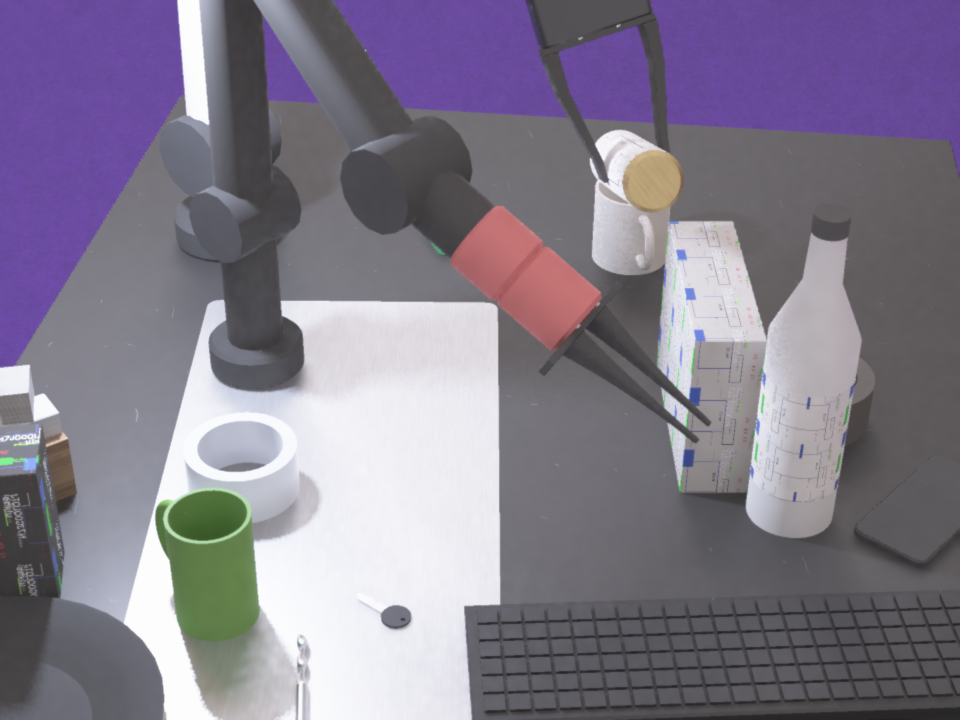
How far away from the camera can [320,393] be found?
1.609 metres

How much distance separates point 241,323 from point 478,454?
266mm

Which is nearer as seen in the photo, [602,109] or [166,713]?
[166,713]

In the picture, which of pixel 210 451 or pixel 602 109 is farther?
pixel 602 109

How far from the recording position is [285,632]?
4.379ft

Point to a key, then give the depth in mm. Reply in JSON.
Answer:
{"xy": [388, 613], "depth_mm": 1350}

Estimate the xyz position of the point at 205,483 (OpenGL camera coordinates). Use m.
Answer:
(-0.237, -0.107, -1.429)

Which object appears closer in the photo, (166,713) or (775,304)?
(166,713)

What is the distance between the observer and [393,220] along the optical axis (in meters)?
1.274

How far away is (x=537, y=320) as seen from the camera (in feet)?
4.173

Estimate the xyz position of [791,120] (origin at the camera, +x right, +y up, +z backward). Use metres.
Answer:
(0.712, 0.548, -3.784)

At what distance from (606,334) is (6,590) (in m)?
0.528

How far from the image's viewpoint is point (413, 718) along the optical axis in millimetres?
1259

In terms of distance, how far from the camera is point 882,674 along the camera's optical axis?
1.278 meters

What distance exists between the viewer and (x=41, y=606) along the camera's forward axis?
1.331 meters

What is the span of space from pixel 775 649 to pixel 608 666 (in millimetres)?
134

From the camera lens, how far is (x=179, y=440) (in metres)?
1.545

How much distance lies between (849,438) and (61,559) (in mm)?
719
